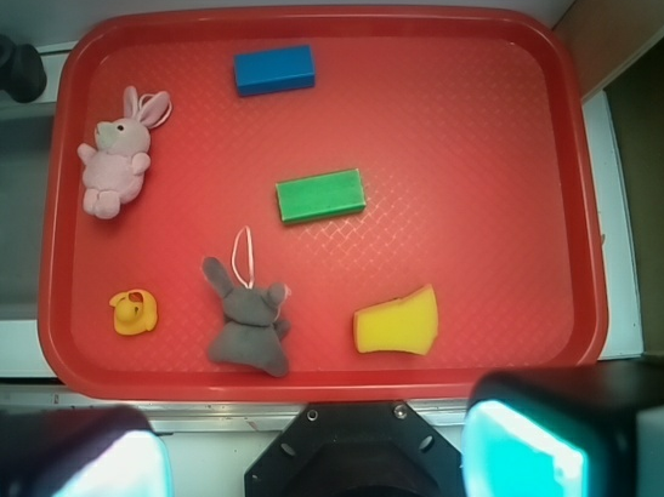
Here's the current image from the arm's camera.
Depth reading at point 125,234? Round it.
about 29 cm

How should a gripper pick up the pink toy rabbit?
Gently, by its soft body

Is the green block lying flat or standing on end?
Lying flat

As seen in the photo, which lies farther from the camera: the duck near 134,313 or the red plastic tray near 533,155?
the red plastic tray

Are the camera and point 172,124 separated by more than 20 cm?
yes

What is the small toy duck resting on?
The red tray

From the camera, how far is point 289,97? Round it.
about 31 cm

